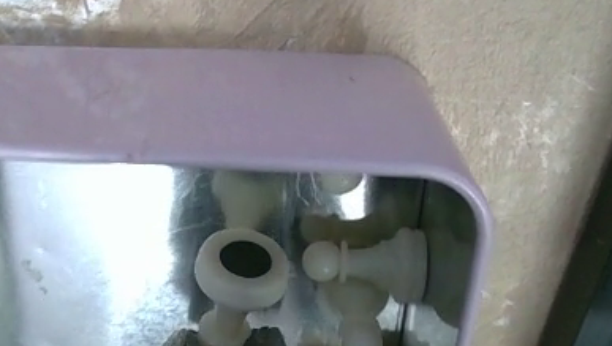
* **the white pawn at pixel [241, 272] camera range:** 13.0 centimetres
* **the shiny metal tin at pixel [65, 105] distance from lens:** 9.9 centimetres
* **Distance (the shiny metal tin at pixel [65, 105], the white pawn at pixel [241, 272]):** 4.8 centimetres
* **the spot at pixel [271, 269] depth value:** 12.9 centimetres
* **the spot at pixel [328, 76] z-depth:** 11.7 centimetres
* **nearer the camera, the spot at pixel [317, 128] or the spot at pixel [228, 48]:** The spot at pixel [317, 128]
* **the spot at pixel [10, 345] depth (from camera):** 15.9 centimetres
